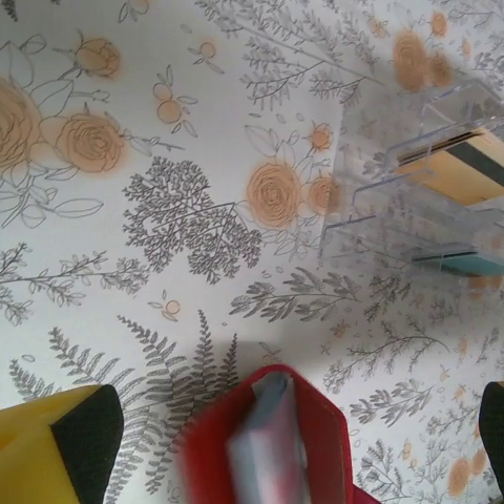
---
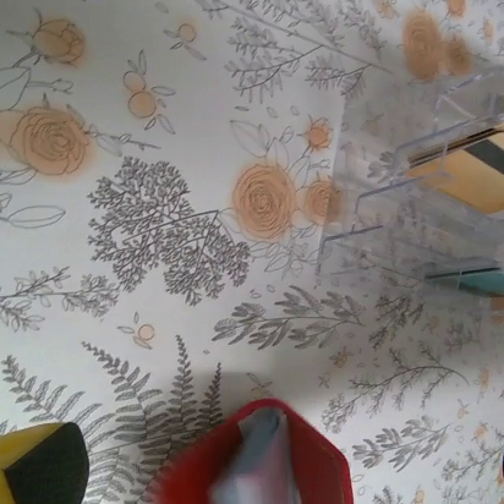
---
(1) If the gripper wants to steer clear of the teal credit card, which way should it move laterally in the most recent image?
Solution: left
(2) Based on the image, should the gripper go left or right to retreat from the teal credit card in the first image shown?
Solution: left
